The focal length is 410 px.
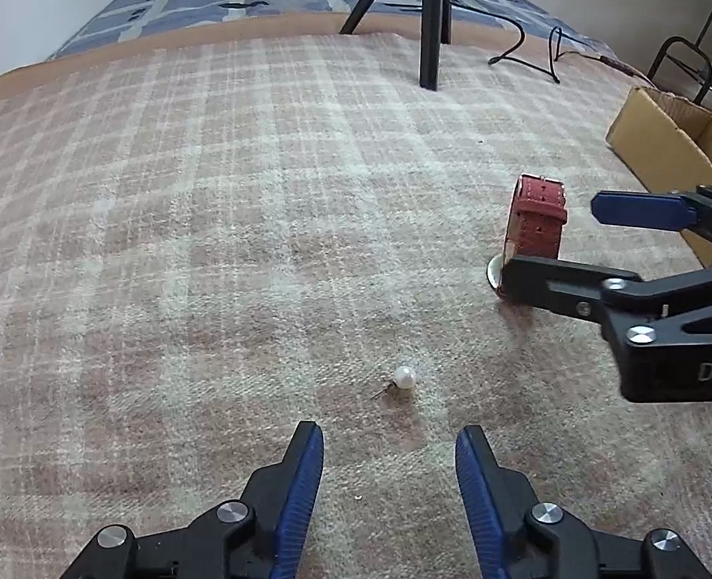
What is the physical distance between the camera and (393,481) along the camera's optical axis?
0.434ft

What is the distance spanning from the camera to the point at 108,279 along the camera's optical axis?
0.554ft

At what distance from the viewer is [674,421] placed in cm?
15.1

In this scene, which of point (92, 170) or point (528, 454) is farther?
point (92, 170)

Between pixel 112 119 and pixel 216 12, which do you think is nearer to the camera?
pixel 112 119

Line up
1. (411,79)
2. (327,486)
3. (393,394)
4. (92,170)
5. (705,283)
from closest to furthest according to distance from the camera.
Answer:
(705,283), (327,486), (393,394), (92,170), (411,79)

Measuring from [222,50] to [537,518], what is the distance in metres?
0.416

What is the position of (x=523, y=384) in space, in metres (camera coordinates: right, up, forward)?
(0.069, -0.039, 0.158)

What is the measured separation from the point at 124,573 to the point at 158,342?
0.378 feet

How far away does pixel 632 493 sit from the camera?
0.130 meters

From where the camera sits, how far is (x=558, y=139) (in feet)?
0.946

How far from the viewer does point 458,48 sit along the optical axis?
0.386 m

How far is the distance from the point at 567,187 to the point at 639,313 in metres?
0.180

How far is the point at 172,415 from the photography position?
0.137 metres

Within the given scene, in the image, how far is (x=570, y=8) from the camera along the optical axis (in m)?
1.358

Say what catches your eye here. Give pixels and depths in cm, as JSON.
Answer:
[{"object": "checked blanket", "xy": [185, 244], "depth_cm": 18.5}, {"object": "red watch", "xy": [538, 220], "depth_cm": 15.0}, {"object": "small white pearl earring", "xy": [403, 378], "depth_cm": 15.3}]

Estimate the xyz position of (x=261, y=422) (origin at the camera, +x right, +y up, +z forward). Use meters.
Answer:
(-0.035, -0.047, 0.140)

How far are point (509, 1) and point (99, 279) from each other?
1034 mm
